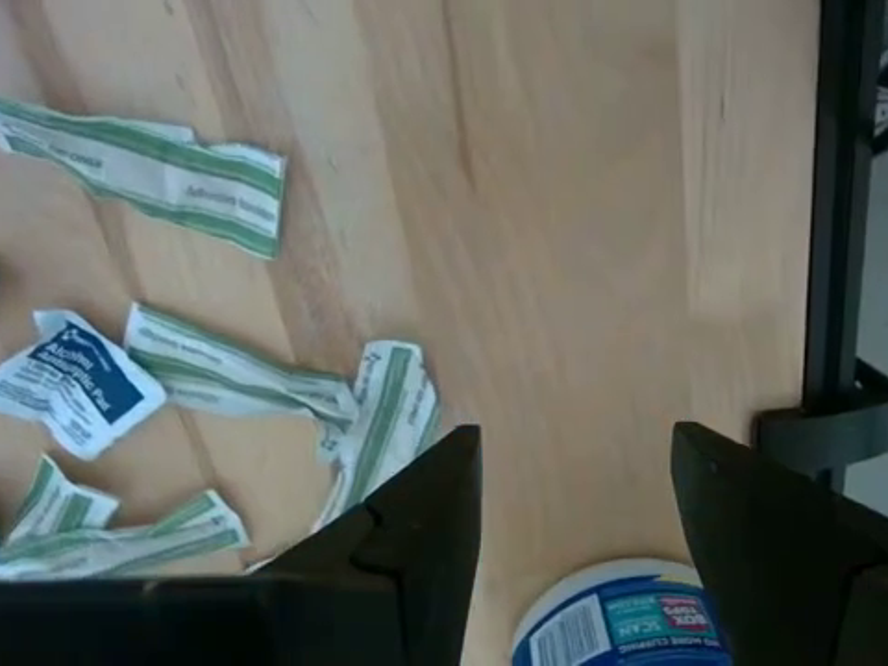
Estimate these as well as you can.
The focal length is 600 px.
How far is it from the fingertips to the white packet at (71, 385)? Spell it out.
Nineteen centimetres.
